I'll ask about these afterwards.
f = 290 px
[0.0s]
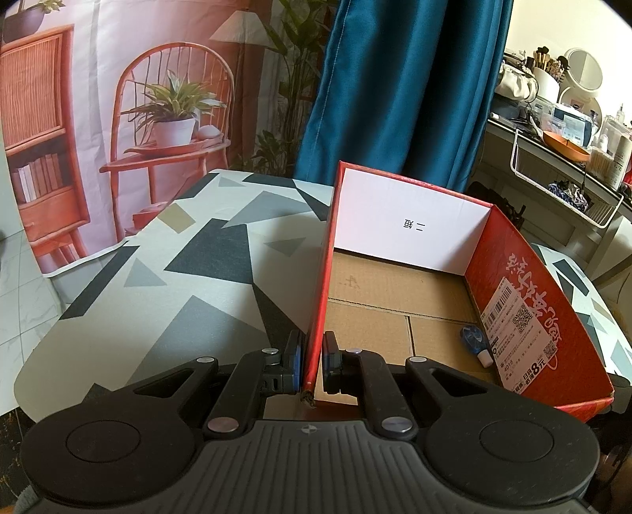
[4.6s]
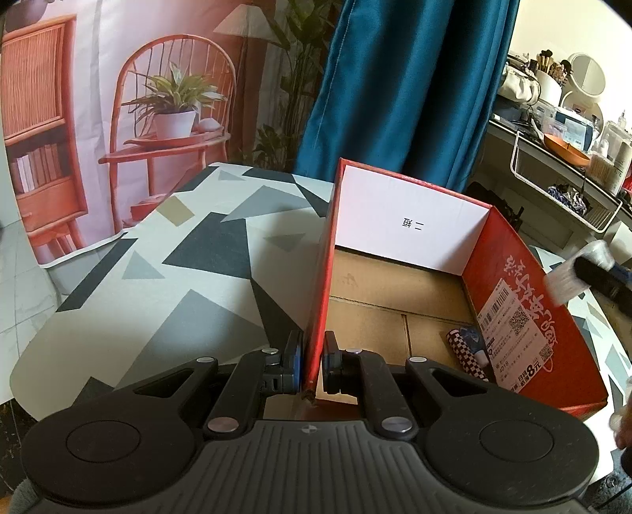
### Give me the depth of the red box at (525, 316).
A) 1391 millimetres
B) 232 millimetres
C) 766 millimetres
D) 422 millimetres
B) 232 millimetres

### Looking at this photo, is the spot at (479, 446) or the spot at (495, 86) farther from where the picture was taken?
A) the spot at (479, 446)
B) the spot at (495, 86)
B) the spot at (495, 86)

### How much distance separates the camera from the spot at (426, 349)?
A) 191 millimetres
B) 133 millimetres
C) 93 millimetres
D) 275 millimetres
D) 275 millimetres

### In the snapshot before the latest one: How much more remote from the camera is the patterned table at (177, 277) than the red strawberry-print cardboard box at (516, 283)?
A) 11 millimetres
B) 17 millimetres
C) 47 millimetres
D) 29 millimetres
C) 47 millimetres

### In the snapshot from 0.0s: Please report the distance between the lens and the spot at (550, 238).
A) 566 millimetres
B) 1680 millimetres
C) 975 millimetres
C) 975 millimetres

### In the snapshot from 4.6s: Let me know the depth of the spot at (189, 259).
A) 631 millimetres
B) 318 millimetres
B) 318 millimetres

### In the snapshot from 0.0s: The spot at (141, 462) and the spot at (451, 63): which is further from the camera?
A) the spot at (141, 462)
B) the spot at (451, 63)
B) the spot at (451, 63)

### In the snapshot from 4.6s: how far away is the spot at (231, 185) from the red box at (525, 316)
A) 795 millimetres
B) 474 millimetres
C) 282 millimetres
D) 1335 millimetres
B) 474 millimetres

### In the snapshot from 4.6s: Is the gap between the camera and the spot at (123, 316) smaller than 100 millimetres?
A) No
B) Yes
A) No

